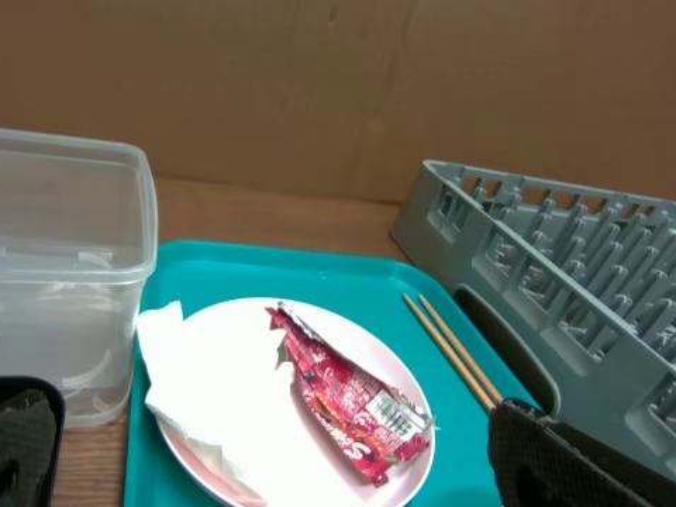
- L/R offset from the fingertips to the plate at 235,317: 28 mm to the left
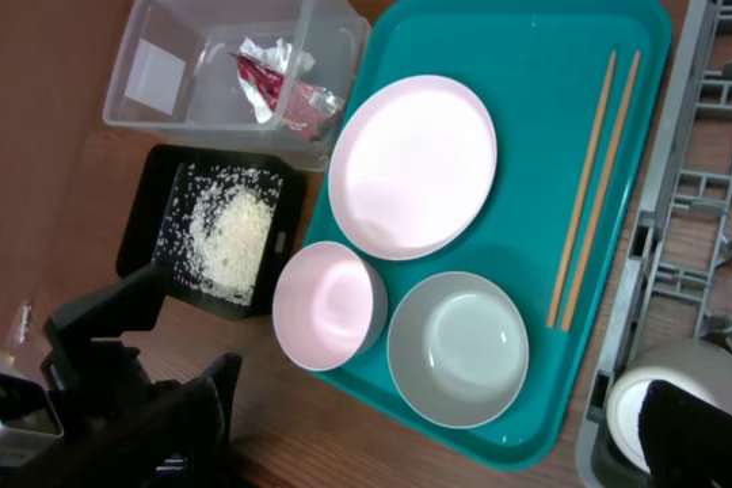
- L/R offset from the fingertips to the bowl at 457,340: 24 mm to the right
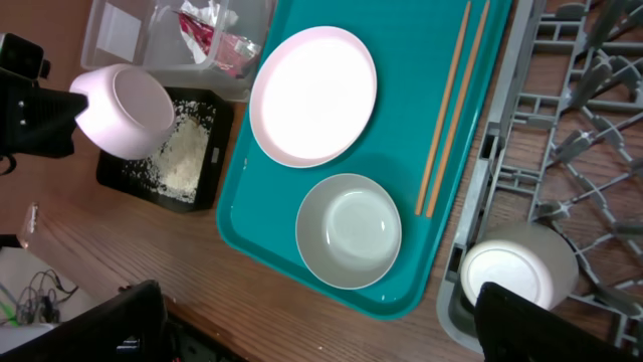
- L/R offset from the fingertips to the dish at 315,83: 6 mm to the left
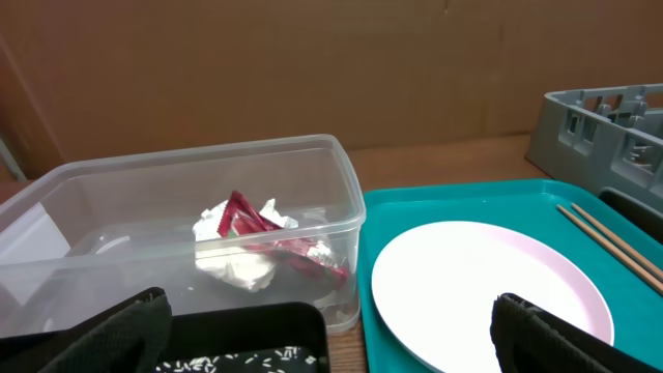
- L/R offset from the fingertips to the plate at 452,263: 120 mm to the right
